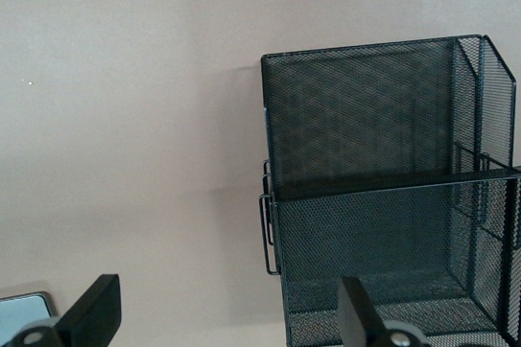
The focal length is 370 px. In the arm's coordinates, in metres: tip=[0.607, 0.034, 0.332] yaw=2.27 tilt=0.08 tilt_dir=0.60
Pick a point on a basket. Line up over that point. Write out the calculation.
Basket: at (394, 188)
Going straight down, the gripper lands at: (248, 147)
Gap right in the picture ≈ 0.136 m
Gap up in the picture ≈ -0.011 m
Picture right, in the arm's axes = (cos(yaw), sin(yaw)) = (cos(2.27), sin(2.27)) = (-0.644, 0.765)
Picture up, in the arm's axes = (-sin(yaw), cos(yaw)) = (-0.765, -0.644)
Move = gap right × picture right + gap up × picture up = 0.136 × (-0.644, 0.765) + (-0.011) × (-0.765, -0.644) = (-0.079, 0.111) m
Goal = tip + move = (0.607, 0.034) + (-0.079, 0.111) = (0.528, 0.145) m
Length of the move = √((-0.079)² + 0.111²) = 0.136 m
Lined up before moving (within 0.02 m)? 0.136 ≥ 0.02, so no
